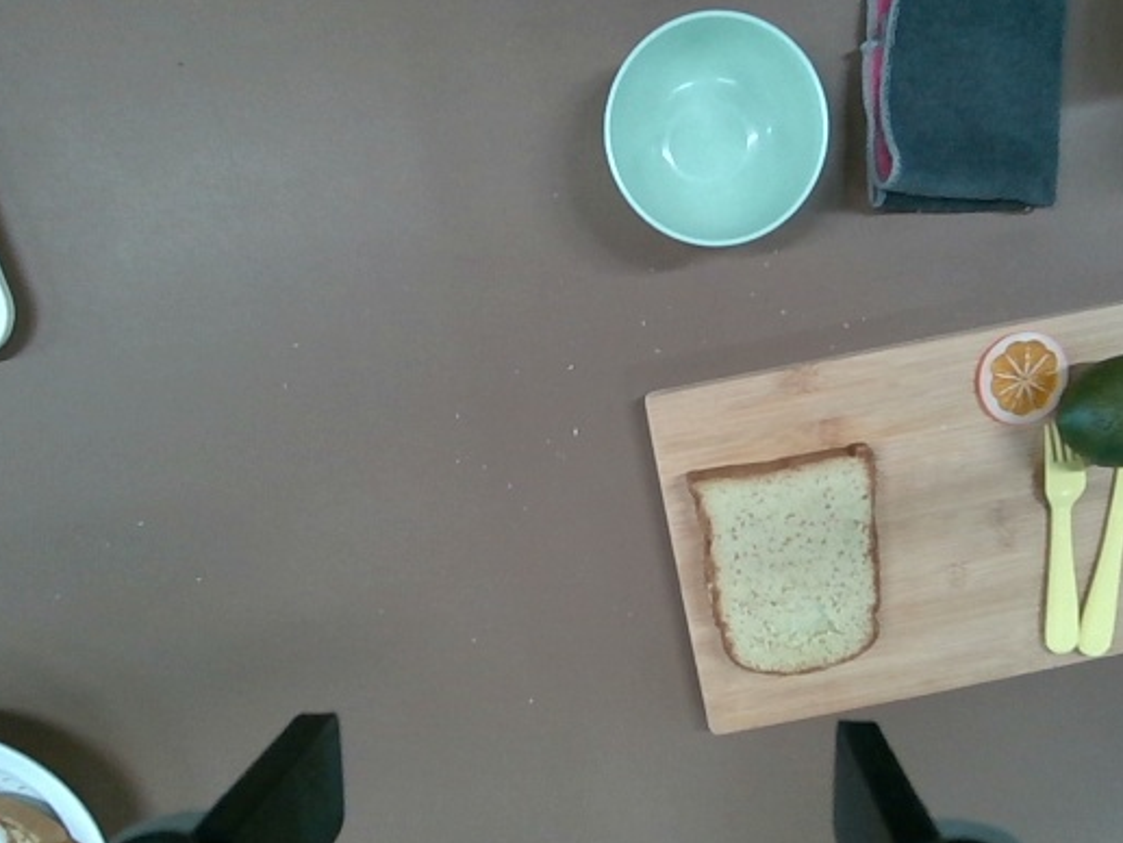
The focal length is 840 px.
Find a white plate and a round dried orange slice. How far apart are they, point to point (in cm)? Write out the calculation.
White plate: pixel (33, 778), depth: about 53.4 cm
Round dried orange slice: pixel (1024, 370), depth: about 51.5 cm
Difference across the image: about 67.7 cm
Depth difference = 53.4 - 51.5 = 1.9 cm
Total distance = sqrt(difference across the image^2 + depth difference^2) = sqrt(67.7^2 + 1.9^2) = 67.7 cm
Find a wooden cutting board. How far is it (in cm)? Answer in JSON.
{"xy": [961, 511], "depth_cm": 54.0}
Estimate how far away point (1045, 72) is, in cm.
47.9
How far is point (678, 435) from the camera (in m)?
0.523
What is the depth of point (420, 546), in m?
0.544
